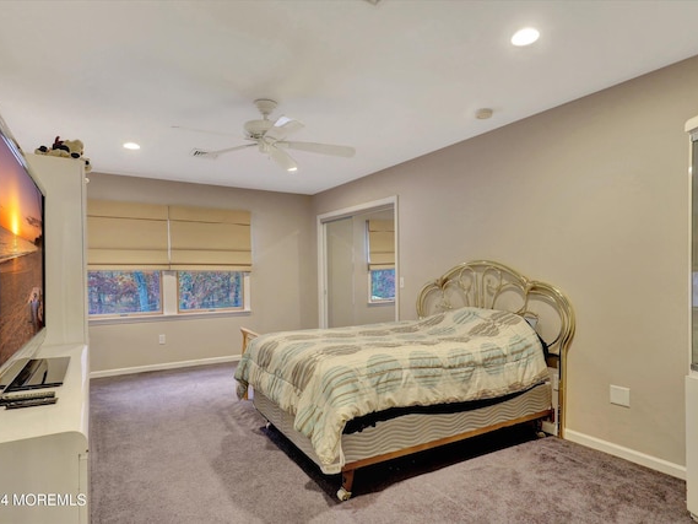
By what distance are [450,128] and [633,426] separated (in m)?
2.54

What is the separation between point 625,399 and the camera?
2.67 meters

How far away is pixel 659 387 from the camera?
250 cm

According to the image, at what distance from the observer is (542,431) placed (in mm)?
3097

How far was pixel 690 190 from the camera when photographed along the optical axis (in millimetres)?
2080

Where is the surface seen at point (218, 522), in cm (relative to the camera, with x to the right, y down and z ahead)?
(-64, 128, 207)

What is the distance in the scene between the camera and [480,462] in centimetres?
265

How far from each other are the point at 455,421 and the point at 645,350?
126cm

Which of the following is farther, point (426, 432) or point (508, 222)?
point (508, 222)

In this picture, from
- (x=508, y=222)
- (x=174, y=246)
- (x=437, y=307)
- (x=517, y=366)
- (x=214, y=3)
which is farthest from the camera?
(x=174, y=246)

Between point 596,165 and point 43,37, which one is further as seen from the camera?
point 596,165

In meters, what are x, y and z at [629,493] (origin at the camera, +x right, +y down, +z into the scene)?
(1.53, 1.26, 2.24)

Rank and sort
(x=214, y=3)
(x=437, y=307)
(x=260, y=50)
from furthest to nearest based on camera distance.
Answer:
(x=437, y=307) → (x=260, y=50) → (x=214, y=3)

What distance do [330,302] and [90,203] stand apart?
333cm

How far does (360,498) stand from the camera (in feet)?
7.37

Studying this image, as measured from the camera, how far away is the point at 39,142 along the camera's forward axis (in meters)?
3.75

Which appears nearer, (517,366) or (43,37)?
(43,37)

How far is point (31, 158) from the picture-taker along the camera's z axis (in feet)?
7.15

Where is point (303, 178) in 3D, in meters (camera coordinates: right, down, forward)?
(-0.58, -1.07, 5.35)

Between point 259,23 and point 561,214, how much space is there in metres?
2.39

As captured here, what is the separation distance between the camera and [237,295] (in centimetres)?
593

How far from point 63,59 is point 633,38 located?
308 cm

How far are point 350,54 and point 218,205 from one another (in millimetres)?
3883
